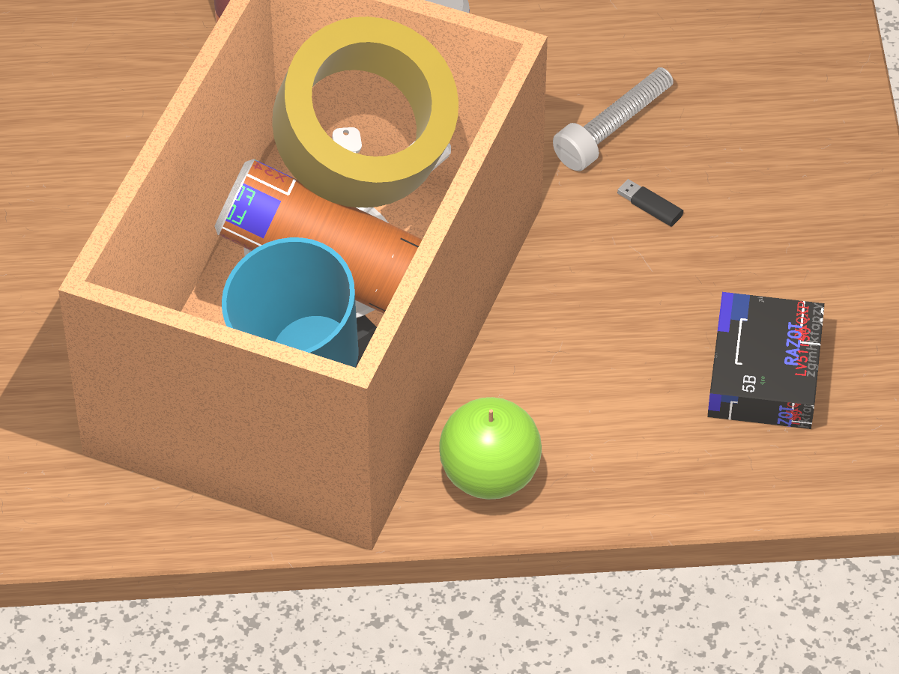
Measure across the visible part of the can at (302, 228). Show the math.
Actual size ≈ 12.0 cm
Edges: (229, 193), (402, 276)
Size in the image = sqrt((402 - 229)^2 + (276 - 193)^2) = 192 px
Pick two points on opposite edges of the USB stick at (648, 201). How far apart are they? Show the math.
Actual size ≈ 4.7 cm
Edges: (621, 185), (678, 219)
Size in the image = sqrt((678 - 621)^2 + (219 - 185)^2) = 66 px
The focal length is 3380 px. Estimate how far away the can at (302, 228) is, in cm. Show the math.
Distance = focal length * actual size / size in the image = 3380 * 12.0 / 192 = 211.2 cm
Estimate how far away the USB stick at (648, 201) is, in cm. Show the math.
Distance = focal length * actual size / size in the image = 3380 * 4.7 / 66 = 240.7 cm
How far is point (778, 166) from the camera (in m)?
2.304
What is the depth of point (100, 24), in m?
2.384
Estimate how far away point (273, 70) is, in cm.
225.8
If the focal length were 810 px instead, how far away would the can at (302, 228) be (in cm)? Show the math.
Distance = focal length * actual size / size in the image = 810 * 12.0 / 192 = 50.6 cm
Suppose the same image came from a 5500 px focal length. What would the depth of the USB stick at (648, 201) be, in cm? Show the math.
Distance = focal length * actual size / size in the image = 5500 * 4.7 / 66 = 391.7 cm
